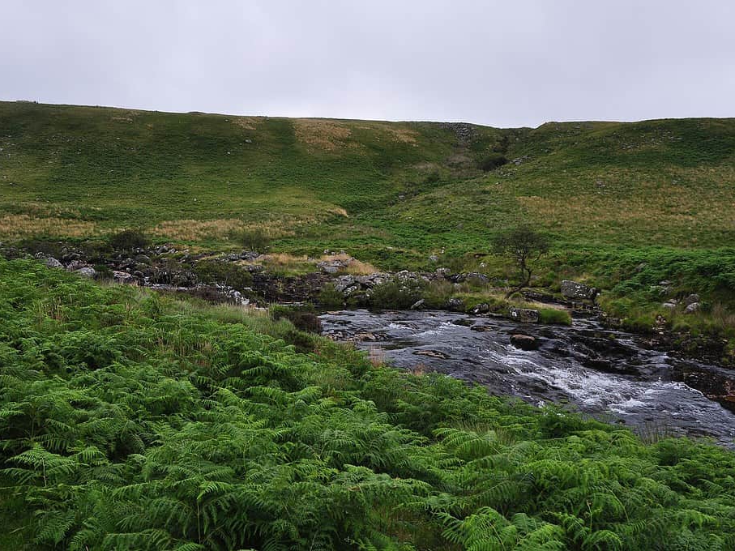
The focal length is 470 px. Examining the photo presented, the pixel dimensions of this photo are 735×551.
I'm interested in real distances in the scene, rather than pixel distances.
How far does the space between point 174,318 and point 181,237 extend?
32.4 m

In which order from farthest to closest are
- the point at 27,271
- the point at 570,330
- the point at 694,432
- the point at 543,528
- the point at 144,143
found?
the point at 144,143 → the point at 570,330 → the point at 27,271 → the point at 694,432 → the point at 543,528

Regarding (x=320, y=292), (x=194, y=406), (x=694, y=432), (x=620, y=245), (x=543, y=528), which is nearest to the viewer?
(x=543, y=528)

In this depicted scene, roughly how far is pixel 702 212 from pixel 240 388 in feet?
160

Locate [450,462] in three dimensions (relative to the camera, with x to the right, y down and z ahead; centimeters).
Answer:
(114, 259, 647)

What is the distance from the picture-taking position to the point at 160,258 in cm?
3329

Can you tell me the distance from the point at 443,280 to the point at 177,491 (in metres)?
26.3

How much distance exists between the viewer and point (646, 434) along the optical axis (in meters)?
10.6

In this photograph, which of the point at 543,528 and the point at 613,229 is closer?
the point at 543,528

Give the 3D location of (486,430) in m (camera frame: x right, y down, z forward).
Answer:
(2.21, 2.87, 8.64)

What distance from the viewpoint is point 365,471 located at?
518 cm

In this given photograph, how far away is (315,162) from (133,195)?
29.3 m

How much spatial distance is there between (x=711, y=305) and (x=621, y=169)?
45.5m

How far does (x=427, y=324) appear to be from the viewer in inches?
850

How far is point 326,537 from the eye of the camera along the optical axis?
13.9ft

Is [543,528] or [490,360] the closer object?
[543,528]

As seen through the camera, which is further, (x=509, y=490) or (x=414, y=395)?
(x=414, y=395)

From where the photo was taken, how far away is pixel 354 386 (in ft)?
34.6

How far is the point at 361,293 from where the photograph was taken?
1048 inches

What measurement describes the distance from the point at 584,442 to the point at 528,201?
49.1m

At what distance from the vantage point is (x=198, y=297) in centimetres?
1949

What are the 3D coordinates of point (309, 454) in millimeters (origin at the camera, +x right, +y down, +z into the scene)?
(-719, 2245, 5864)

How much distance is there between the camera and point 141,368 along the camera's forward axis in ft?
27.8
